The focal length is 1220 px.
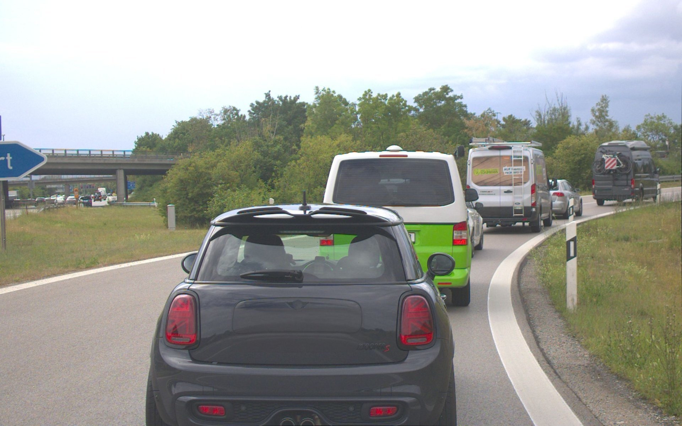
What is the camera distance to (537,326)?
527 inches

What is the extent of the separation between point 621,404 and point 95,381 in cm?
405

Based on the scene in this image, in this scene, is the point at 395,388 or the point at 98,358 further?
the point at 98,358

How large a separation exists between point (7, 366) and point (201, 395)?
4417mm

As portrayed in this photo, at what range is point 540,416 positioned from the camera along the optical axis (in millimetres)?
8151

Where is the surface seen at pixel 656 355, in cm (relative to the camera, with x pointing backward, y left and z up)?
(-1037, -271, -125)

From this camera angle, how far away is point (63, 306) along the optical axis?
1528cm

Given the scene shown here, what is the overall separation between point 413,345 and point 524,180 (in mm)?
27726

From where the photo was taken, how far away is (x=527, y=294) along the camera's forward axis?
665 inches

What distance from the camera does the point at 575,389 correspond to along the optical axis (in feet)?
30.7

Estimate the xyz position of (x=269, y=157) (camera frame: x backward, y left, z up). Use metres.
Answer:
(-76.88, 4.35, 3.21)

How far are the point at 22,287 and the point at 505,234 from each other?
17967mm

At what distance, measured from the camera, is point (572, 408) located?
844 centimetres

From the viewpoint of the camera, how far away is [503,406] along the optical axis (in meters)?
8.56

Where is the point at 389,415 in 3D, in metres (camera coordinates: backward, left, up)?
(-6.34, -0.27, -1.07)

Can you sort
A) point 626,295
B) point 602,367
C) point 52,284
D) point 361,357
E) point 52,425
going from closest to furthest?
point 361,357 → point 52,425 → point 602,367 → point 626,295 → point 52,284

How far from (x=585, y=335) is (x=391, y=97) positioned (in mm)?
63960

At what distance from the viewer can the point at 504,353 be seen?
11069 mm

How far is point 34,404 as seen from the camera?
8.65 meters

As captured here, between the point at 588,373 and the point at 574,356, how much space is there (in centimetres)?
92

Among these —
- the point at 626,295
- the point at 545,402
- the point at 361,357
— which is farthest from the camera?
the point at 626,295

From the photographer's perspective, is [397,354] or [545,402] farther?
[545,402]

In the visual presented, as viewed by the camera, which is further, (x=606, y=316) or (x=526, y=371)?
(x=606, y=316)
